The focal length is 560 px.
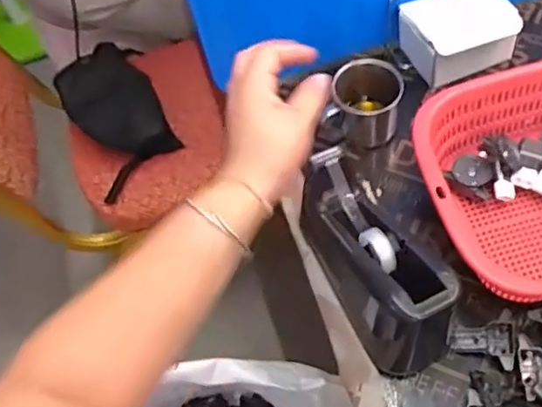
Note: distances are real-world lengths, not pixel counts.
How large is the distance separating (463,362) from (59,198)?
1.281 metres

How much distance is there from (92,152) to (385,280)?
2.492 ft

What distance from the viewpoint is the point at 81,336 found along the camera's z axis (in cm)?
37.5

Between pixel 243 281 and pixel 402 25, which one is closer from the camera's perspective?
pixel 402 25

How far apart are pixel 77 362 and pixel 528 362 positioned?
36.3 centimetres

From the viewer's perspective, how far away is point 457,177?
56.7 centimetres

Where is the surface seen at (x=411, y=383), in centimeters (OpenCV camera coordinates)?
(12.9, 16.6, 48.5)

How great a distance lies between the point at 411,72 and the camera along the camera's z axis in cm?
71.9

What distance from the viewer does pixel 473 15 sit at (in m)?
0.662

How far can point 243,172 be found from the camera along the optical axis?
41.9cm

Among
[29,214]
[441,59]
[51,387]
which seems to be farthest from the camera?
[29,214]

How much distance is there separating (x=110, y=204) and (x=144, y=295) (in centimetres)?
69.5

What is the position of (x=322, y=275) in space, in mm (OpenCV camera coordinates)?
(53, 72, 550)

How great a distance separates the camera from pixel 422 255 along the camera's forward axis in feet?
1.509

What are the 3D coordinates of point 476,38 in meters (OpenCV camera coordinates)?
(0.242, -0.193, 0.645)

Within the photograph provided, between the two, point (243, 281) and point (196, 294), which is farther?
point (243, 281)

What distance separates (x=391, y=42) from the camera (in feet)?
2.374

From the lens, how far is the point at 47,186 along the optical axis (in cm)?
152.6

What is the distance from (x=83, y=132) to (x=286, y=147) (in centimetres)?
73.6

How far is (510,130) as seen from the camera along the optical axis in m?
0.597

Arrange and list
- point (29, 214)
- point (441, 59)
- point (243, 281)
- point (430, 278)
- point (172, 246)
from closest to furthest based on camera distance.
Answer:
point (172, 246) → point (430, 278) → point (441, 59) → point (29, 214) → point (243, 281)

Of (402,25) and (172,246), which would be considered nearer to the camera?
(172,246)

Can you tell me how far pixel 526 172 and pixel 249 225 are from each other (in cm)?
31.6
